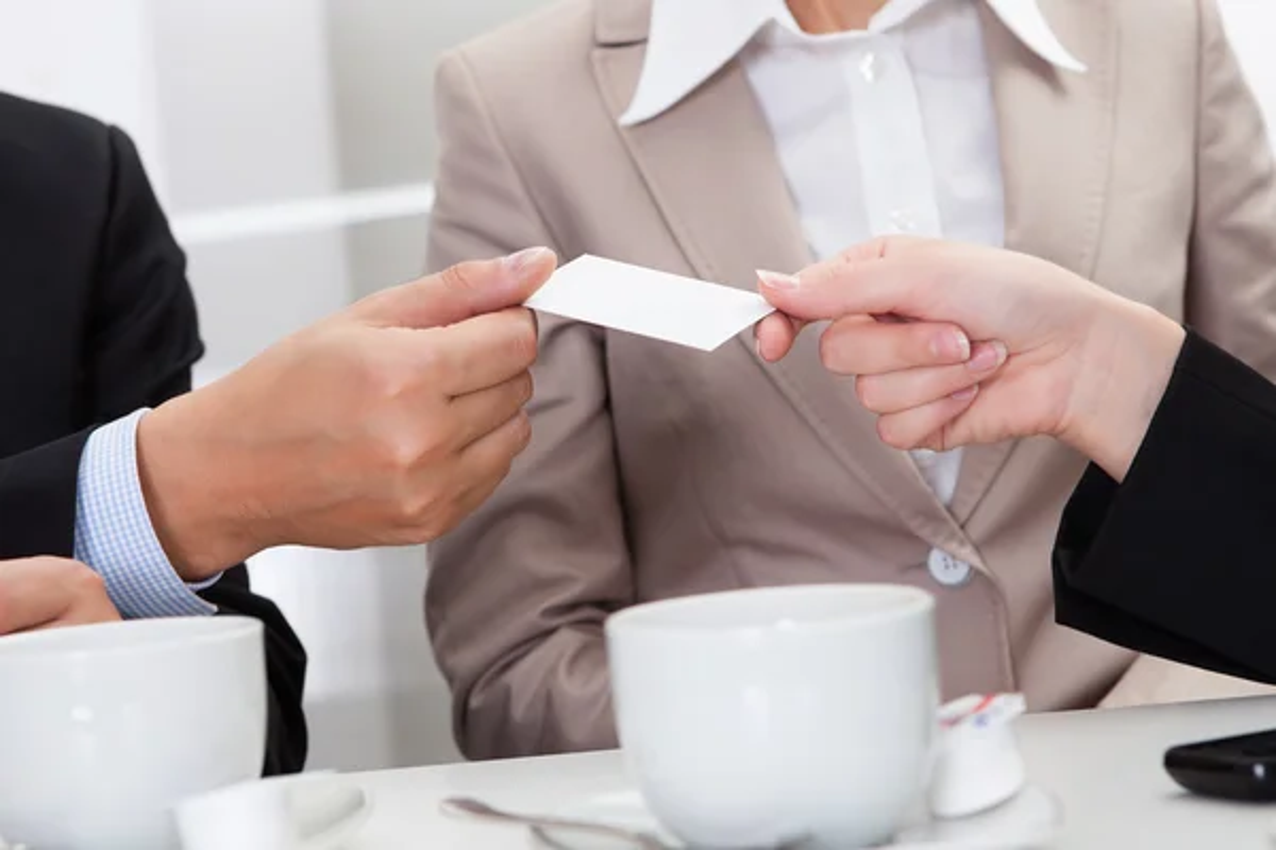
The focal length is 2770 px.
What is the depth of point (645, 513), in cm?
129.4
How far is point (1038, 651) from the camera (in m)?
1.25
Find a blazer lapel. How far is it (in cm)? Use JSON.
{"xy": [747, 239], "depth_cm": 125.4}
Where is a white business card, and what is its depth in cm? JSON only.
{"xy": [649, 302], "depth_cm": 100.0}
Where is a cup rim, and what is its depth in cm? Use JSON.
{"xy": [821, 625], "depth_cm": 75.2}
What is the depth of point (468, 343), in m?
1.03
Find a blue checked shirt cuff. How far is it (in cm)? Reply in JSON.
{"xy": [126, 530], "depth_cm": 106.0}
